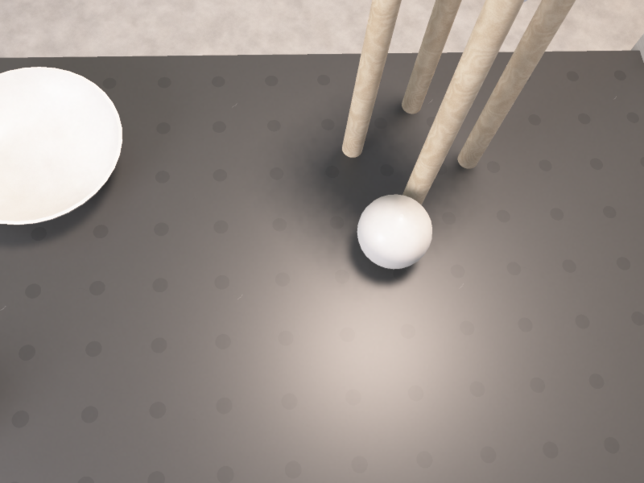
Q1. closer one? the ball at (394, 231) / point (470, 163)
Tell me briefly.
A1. The ball at (394, 231).

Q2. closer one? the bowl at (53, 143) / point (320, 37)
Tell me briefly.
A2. The bowl at (53, 143).

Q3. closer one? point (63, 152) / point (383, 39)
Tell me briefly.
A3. Point (383, 39).

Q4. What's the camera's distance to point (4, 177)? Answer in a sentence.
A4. Its depth is about 598 mm.

